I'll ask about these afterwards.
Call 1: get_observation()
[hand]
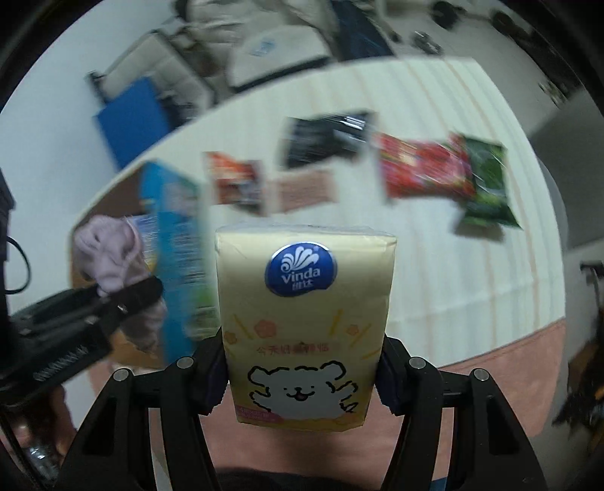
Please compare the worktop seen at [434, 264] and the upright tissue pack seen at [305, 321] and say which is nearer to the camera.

upright tissue pack

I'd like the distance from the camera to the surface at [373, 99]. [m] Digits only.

0.284

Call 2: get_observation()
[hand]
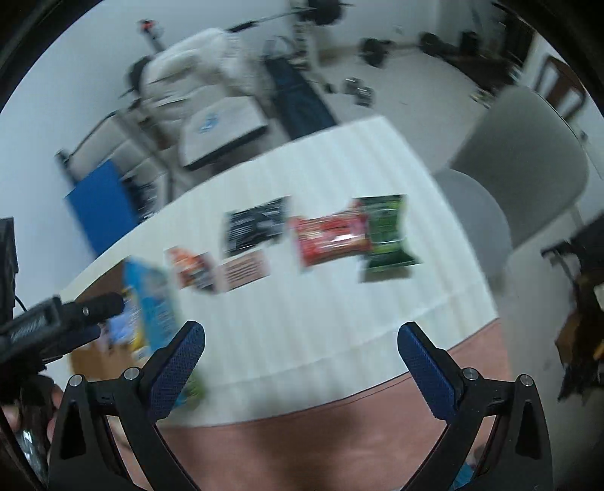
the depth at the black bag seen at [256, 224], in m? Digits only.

0.400

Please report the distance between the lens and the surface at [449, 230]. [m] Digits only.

0.342

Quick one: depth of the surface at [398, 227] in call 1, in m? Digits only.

0.268

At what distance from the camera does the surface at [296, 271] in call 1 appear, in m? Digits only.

0.076

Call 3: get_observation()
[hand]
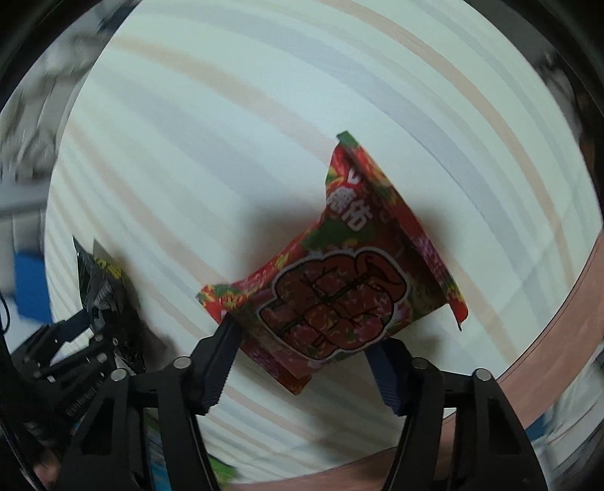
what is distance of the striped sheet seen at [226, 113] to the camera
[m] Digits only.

0.090

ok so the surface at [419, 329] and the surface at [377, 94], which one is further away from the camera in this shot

surface at [419, 329]

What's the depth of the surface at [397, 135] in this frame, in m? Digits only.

0.084

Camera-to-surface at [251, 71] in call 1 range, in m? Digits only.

0.696

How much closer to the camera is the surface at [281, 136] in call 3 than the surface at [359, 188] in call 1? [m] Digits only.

0.191

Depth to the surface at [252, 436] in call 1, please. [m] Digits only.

0.290

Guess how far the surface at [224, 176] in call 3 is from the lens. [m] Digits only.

0.100

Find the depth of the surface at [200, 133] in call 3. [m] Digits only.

0.095

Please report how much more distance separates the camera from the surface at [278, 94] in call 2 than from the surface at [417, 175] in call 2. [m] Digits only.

0.829

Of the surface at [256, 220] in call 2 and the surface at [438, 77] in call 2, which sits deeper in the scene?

surface at [438, 77] in call 2

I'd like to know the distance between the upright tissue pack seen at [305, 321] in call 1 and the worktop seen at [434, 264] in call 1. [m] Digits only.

0.238

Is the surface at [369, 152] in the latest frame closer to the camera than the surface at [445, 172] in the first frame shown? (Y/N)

Y

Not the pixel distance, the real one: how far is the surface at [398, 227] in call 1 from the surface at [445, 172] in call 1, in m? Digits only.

0.104

